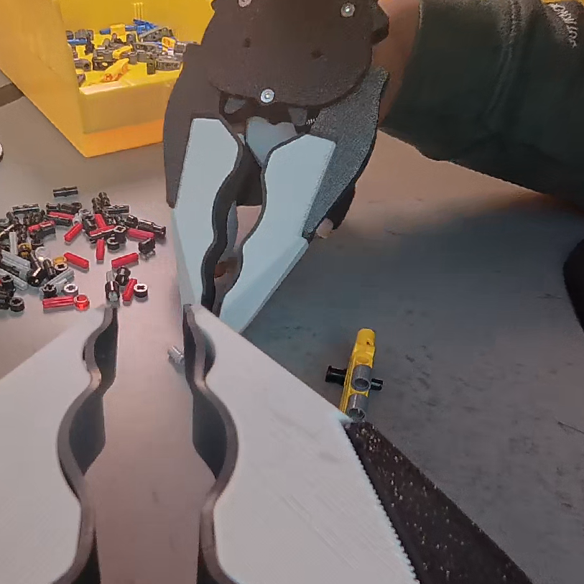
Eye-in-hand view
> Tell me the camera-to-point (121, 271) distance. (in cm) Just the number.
29.9
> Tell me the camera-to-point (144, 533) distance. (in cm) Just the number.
19.0
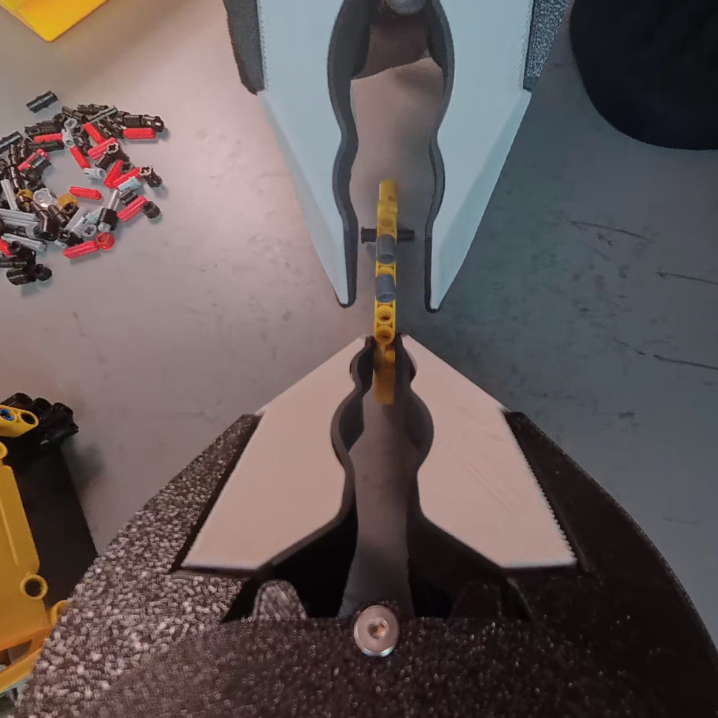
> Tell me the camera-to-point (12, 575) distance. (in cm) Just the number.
11.7
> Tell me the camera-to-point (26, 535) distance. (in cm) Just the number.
12.8
